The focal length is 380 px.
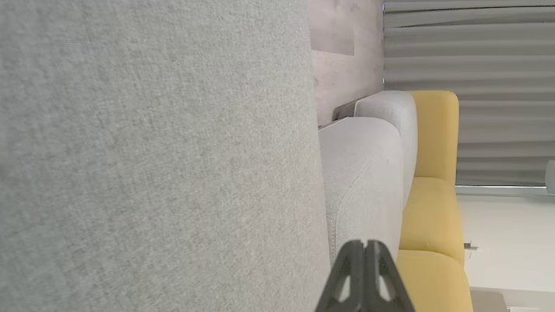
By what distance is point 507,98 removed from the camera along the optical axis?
3.166 meters

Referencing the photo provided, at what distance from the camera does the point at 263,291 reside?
0.787 ft

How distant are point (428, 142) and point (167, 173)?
2.761 m

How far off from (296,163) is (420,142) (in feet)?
8.535

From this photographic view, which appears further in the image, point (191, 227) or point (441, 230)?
point (441, 230)

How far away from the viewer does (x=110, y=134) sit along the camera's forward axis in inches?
5.87

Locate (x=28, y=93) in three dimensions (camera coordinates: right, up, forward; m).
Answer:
(-0.069, 0.017, 0.126)

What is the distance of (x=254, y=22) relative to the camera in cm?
26.1

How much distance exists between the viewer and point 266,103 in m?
0.266

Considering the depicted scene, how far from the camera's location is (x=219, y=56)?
0.216m

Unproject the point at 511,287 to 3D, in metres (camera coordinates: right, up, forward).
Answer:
(1.194, -0.665, 1.699)

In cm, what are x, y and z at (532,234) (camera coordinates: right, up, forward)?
(172.0, -50.7, 225.6)

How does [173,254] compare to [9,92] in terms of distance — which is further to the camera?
[173,254]

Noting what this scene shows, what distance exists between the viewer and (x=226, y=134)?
0.217m

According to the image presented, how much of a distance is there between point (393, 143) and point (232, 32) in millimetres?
1178

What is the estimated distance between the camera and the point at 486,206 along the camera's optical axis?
2866 millimetres

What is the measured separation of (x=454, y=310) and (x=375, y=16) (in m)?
2.447

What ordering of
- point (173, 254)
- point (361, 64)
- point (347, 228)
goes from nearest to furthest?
point (173, 254)
point (347, 228)
point (361, 64)

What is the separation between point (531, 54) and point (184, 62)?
12.093 ft

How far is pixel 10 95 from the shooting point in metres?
0.122

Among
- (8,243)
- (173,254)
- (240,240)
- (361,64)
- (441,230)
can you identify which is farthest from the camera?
(361,64)

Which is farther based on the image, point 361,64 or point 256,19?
point 361,64

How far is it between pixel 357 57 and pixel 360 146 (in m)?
1.533
